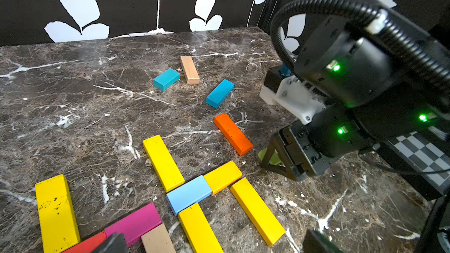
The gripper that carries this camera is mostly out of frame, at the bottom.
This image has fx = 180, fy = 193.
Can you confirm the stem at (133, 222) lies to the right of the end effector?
No.

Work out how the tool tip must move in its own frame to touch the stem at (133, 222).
9.6 centimetres to the left / 10.4 centimetres down / 9.4 centimetres forward.

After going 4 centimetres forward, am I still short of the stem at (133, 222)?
Yes.

